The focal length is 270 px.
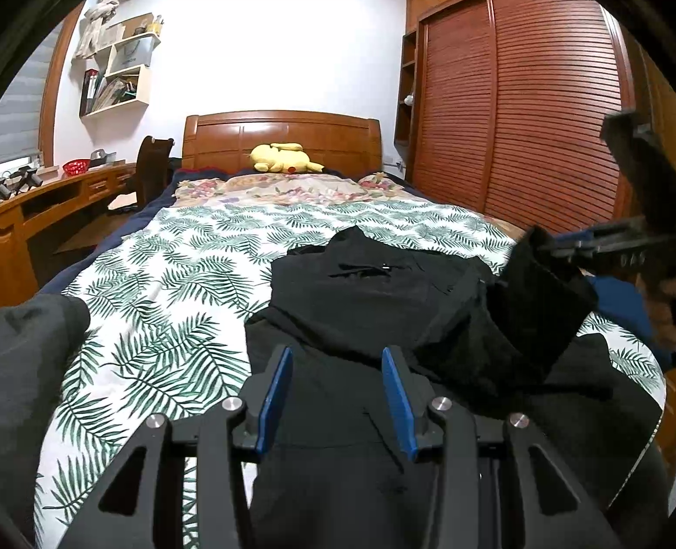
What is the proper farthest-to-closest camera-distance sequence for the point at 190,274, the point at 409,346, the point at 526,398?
1. the point at 190,274
2. the point at 409,346
3. the point at 526,398

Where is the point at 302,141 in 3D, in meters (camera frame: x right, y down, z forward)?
(-0.250, -0.936, 1.707)

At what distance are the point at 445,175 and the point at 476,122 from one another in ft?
1.263

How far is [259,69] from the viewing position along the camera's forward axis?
146.8cm

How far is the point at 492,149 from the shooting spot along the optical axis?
3.283 feet

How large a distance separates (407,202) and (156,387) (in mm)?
1120

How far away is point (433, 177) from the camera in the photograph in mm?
1493

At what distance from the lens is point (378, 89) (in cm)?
176.5

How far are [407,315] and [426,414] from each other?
1.023 feet

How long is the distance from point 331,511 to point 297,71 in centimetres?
221.3

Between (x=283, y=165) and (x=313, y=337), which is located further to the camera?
(x=283, y=165)

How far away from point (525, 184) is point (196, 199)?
4.861 ft

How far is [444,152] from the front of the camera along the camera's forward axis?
53.48 inches

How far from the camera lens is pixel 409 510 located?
11.9 centimetres

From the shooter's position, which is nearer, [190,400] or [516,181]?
[190,400]

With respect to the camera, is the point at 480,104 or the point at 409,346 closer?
the point at 409,346

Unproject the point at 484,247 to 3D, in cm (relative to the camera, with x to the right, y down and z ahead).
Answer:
(41.8, -8.0, 68.4)

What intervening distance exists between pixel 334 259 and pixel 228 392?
32.6 cm

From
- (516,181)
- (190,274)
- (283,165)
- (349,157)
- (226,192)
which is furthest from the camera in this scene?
(349,157)

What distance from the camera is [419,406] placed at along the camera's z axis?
2.91 inches

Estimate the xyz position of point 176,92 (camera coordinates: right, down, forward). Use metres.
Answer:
(-1.160, -1.333, 1.336)

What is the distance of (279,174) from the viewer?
4.946ft

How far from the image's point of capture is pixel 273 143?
1.652 meters
